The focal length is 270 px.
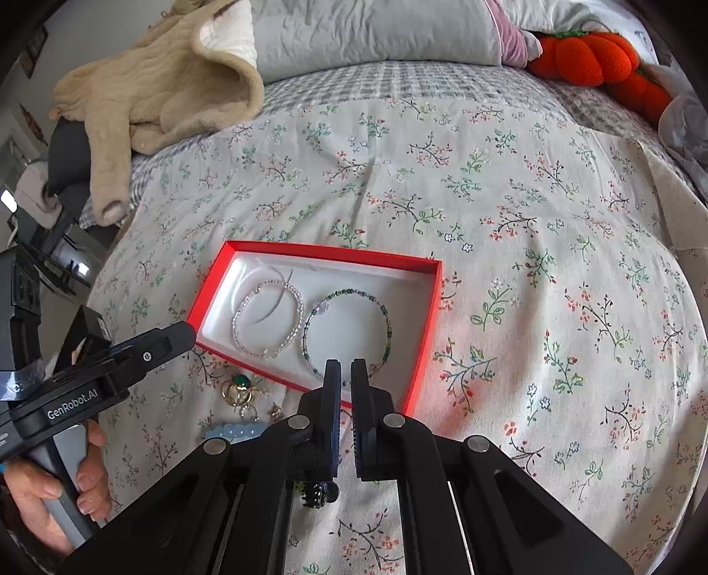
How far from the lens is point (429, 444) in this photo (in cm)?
6.8

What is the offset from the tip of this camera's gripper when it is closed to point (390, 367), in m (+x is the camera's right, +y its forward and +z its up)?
(0.024, 0.022, -0.002)

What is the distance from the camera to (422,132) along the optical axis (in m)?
0.297

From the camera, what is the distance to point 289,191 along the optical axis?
34.1cm

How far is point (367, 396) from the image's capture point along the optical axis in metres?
0.093

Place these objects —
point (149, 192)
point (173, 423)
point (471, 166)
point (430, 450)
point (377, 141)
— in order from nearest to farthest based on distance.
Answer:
point (430, 450), point (173, 423), point (471, 166), point (377, 141), point (149, 192)

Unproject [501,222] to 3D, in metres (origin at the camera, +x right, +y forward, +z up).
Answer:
(0.144, 0.217, 0.072)

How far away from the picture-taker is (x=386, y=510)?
5.59 inches

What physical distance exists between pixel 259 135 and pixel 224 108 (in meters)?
0.142

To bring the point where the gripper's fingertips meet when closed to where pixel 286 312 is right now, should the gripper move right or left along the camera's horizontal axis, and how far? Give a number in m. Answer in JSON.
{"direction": "left", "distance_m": 0.045}

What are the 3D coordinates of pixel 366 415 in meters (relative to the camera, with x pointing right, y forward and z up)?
(0.007, 0.083, -0.038)

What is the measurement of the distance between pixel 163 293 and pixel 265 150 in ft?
0.877

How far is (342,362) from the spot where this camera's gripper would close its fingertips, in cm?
3.6

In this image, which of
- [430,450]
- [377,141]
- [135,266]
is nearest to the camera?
[430,450]

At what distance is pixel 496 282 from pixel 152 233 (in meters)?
0.515

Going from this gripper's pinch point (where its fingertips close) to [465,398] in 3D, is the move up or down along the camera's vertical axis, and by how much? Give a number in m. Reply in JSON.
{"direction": "down", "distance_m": 0.031}

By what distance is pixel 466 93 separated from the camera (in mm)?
291

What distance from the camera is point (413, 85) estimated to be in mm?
335

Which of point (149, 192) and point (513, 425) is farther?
point (149, 192)

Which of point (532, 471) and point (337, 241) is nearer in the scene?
point (532, 471)

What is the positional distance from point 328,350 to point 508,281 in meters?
0.151

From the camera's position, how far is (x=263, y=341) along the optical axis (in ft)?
0.630

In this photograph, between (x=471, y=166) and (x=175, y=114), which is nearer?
(x=471, y=166)

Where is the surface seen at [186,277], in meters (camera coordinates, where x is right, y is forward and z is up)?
(-0.200, 0.297, 0.028)

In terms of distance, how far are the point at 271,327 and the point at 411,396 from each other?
11.5 centimetres

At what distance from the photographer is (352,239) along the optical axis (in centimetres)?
24.8

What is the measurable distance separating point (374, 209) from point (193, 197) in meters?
0.354
